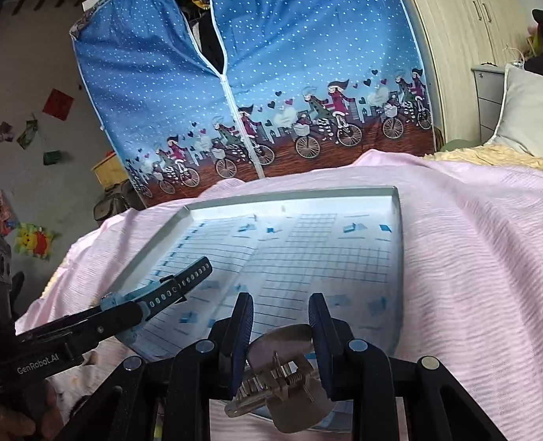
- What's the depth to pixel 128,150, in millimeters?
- I'd say 1070 mm.
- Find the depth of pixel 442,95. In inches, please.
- 28.5 in, roughly.
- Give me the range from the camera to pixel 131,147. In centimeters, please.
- Close to 105.6 cm.
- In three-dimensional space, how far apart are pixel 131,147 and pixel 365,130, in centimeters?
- Around 109.2 cm.
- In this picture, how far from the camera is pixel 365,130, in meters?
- That's 0.831 m.
